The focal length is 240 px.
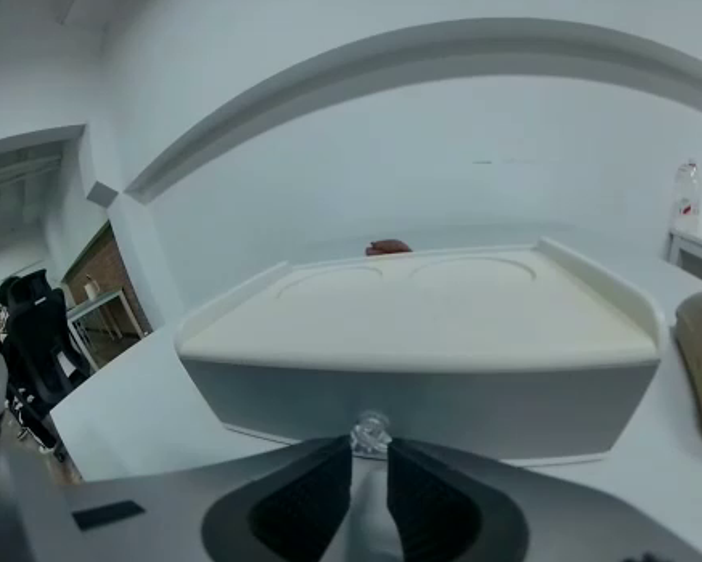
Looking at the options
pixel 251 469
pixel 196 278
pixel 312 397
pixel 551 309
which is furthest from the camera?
pixel 196 278

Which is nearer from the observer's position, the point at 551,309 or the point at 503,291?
the point at 551,309

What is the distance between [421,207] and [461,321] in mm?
933

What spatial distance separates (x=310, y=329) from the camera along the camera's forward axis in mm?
114

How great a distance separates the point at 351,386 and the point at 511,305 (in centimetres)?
8.0

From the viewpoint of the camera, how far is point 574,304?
0.083 meters

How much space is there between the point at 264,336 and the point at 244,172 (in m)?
1.311

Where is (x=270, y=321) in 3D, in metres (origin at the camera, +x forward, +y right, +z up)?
(0.138, -0.047, -0.023)

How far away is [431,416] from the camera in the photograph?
0.097 m

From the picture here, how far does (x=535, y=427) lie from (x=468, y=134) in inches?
39.45

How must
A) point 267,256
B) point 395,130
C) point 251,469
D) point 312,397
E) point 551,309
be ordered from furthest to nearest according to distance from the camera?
point 267,256 → point 395,130 → point 312,397 → point 551,309 → point 251,469

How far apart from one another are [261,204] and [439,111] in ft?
2.962

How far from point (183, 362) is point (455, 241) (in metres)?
0.958

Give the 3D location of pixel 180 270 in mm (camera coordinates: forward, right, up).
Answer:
(1692, -1305, 113)

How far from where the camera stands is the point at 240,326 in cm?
14.1

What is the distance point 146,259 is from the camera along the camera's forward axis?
1.641 metres

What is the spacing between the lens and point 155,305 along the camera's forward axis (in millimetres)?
1749

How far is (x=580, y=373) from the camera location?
0.057 meters

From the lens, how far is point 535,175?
0.738 metres

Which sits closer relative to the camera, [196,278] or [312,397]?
[312,397]

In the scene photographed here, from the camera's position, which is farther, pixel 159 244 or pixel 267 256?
pixel 159 244

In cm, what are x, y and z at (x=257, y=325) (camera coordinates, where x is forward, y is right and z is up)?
(13.8, -5.5, -2.5)

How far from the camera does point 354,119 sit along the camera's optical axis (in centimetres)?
91.1
